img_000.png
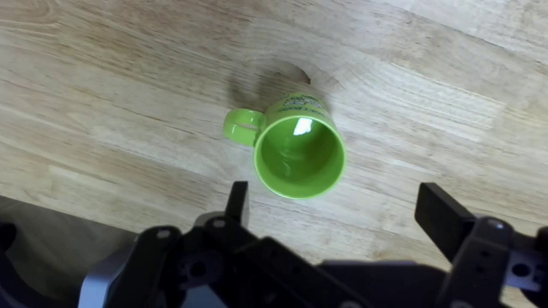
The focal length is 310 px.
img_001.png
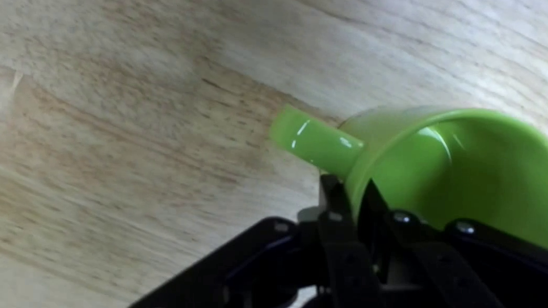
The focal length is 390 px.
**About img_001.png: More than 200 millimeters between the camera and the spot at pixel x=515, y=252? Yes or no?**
No

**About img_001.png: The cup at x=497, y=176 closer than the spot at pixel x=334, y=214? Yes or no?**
No

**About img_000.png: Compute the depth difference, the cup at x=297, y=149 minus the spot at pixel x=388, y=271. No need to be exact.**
I'd say 287 millimeters.

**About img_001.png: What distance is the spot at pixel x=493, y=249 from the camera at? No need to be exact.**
Approximately 109 millimeters.

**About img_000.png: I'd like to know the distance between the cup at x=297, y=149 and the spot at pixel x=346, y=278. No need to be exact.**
Roughly 294 millimeters in a straight line.

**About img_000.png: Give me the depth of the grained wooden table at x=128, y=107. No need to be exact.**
That's 370 millimeters.

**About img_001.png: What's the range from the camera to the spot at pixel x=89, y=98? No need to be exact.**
Estimated at 227 millimeters.

